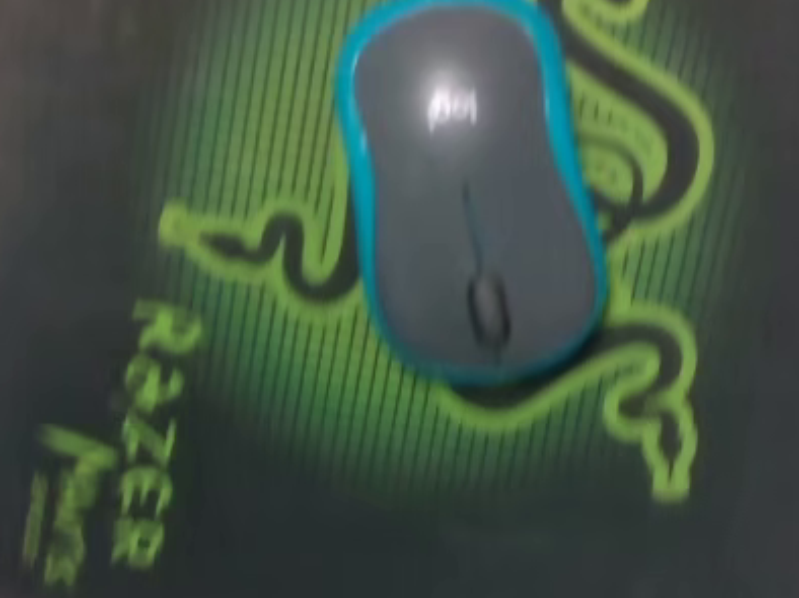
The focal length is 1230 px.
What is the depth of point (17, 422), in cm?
33.0
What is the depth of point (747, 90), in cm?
30.6
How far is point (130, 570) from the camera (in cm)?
33.5
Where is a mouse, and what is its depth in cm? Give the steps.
Location: (479, 240)
Edge pixels: (351, 205), (581, 165)
Size in the image = sqrt((581 - 351)**2 + (205 - 165)**2) = 233 px
Actual size ~ 5.4 cm
Distance from the camera = focal length * actual size / size in the image = 1230 * 5.4 / 233 = 28.5 cm
